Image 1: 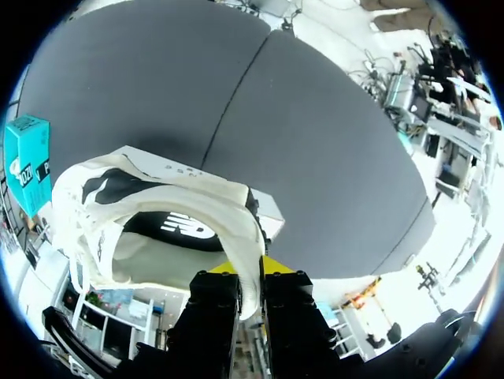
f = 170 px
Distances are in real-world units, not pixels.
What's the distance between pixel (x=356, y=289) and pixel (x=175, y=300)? 148.4 inches
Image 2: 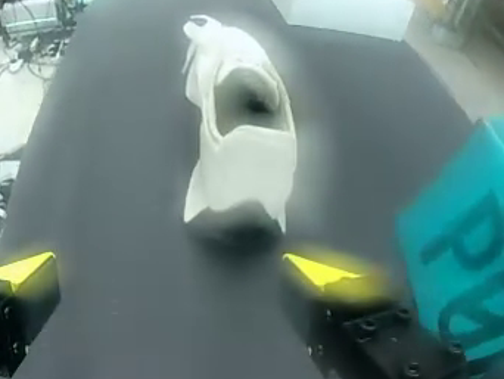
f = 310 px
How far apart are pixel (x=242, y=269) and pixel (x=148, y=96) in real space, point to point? 9.2 inches
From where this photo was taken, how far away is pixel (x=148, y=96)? 13.8 inches
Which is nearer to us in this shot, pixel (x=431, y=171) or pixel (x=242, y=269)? Pixel (x=242, y=269)
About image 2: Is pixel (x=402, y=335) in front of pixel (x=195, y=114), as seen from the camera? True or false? True
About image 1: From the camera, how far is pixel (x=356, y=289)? 113.4 inches
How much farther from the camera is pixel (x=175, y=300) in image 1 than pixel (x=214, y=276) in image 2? 63.7 inches
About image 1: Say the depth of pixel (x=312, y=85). 11.5 inches
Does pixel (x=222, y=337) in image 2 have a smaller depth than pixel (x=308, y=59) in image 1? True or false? True
